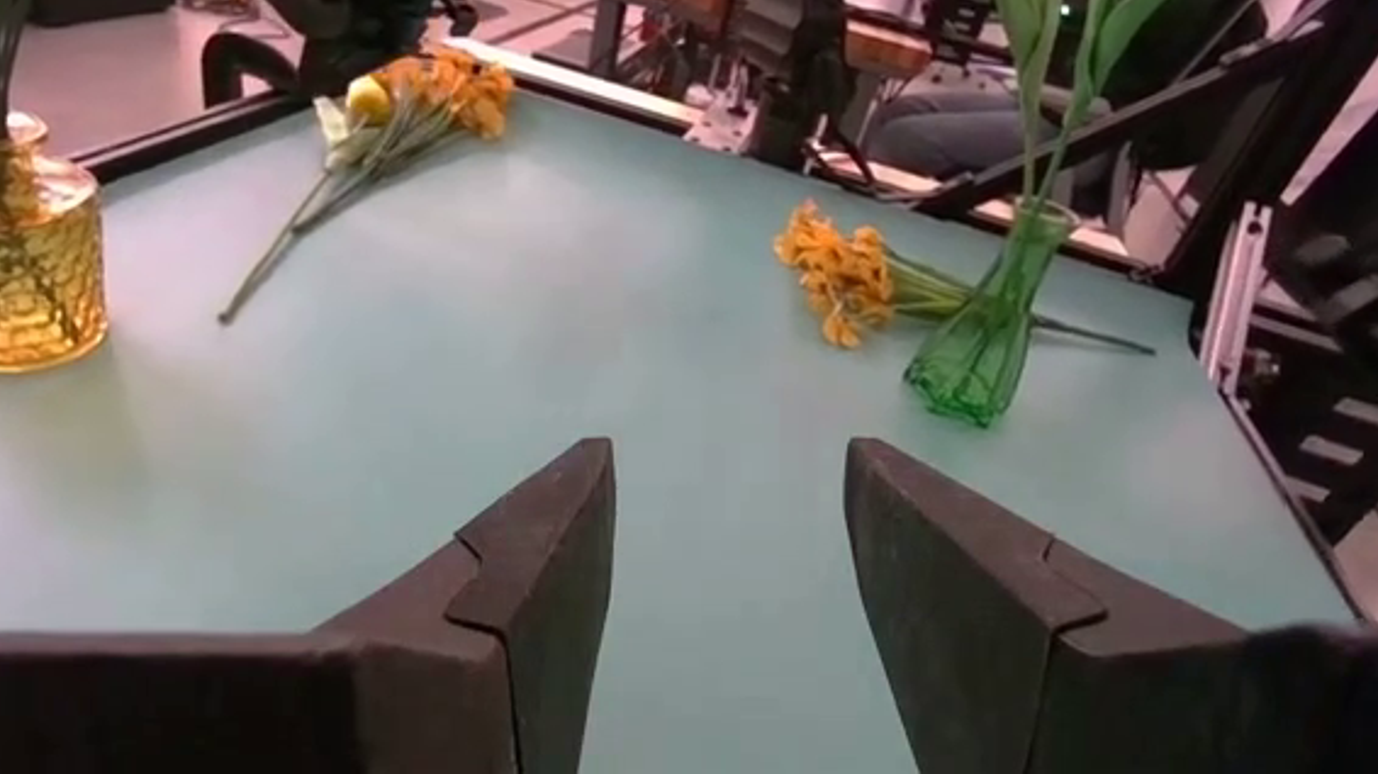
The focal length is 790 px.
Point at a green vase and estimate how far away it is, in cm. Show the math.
Position in the image: (967, 363)
Edge pixels: (943, 411), (1068, 211)
Size in the image = sqrt((1068 - 943)**2 + (411 - 211)**2) = 236 px
Actual size ~ 13.1 cm
Depth = focal length * actual size / size in the image = 790 * 13.1 / 236 = 43.9 cm
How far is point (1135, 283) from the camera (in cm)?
68.3
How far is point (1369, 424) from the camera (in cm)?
65.8
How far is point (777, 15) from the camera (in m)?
0.628
